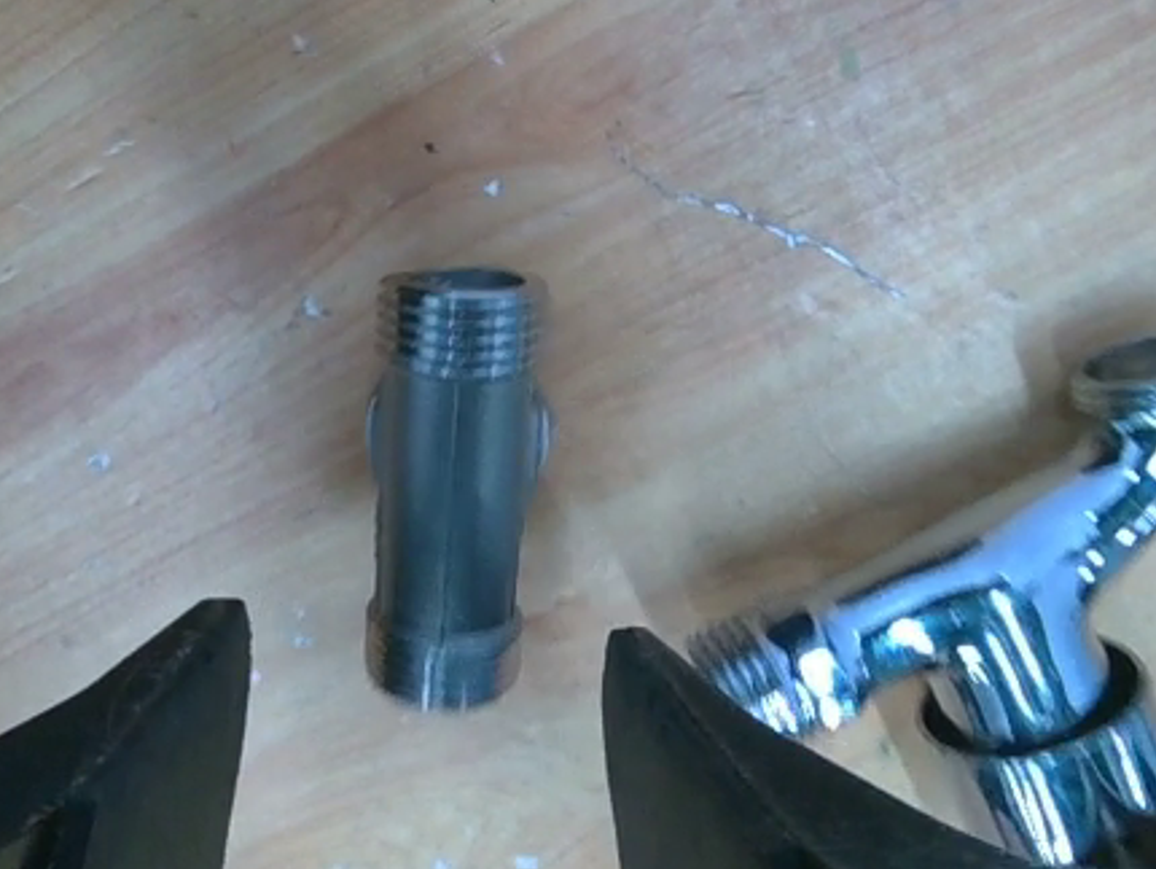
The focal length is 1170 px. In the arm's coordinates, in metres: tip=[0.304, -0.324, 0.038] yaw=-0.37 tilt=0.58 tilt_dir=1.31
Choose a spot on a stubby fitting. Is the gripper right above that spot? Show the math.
Stubby fitting: pixel (461, 418)
Where the gripper would land: (423, 643)
Gap right in the image ≈ 0.005 m
Gap up in the image ≈ 0.032 m
Image right, in the arm's axes = (cos(yaw), sin(yaw)) = (cos(-0.37), sin(-0.37)) = (0.932, -0.362)
Image up, in the arm's axes = (-sin(yaw), cos(yaw)) = (0.362, 0.932)
Move = gap right × image right + gap up × image up = 0.005 × (0.932, -0.362) + 0.032 × (0.362, 0.932) = (0.016, 0.028) m
New position = tip + move = (0.304, -0.324) + (0.016, 0.028) = (0.320, -0.296) m
Distance to move = √(0.016² + 0.028²) = 0.032 m
Lined up (within 0.02 m)? 0.032 ≥ 0.02, so no
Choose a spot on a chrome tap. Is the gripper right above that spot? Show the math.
Chrome tap: pixel (958, 614)
Where the gripper would land: (423, 643)
Gap right in the image ≈ 0.067 m
Gap up in the image ≈ 0.007 m
Image right, in the arm's axes = (cos(yaw), sin(yaw)) = (cos(-0.37), sin(-0.37)) = (0.932, -0.362)
Image up, in the arm's axes = (-sin(yaw), cos(yaw)) = (0.362, 0.932)
Move = gap right × image right + gap up × image up = 0.067 × (0.932, -0.362) + 0.007 × (0.362, 0.932) = (0.065, -0.018) m
New position = tip + move = (0.304, -0.324) + (0.065, -0.018) = (0.369, -0.342) m
Distance to move = √(0.065² + (-0.018)²) = 0.067 m
Lined up (within 0.02 m)? 0.067 ≥ 0.02, so no
